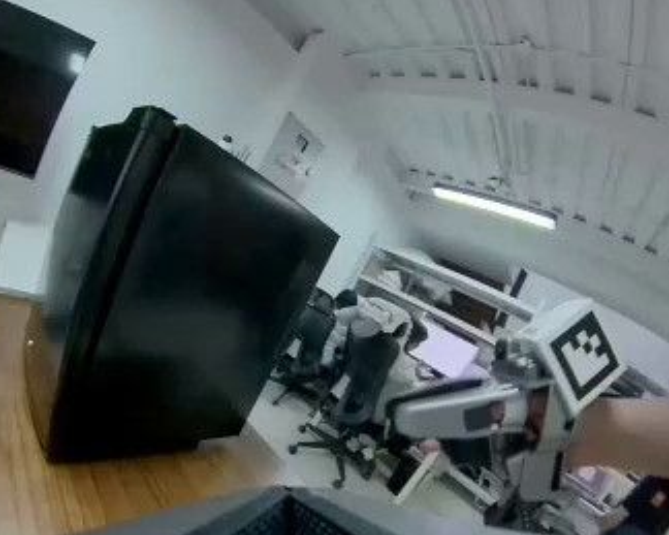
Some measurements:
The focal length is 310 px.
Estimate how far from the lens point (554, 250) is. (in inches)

140.1 in

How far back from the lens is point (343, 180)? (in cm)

295.3 cm

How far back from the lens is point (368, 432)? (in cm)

180.0 cm

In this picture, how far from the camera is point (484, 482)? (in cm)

235.1 cm

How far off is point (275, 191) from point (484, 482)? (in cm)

314.9 cm

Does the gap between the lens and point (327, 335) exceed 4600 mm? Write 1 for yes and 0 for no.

0

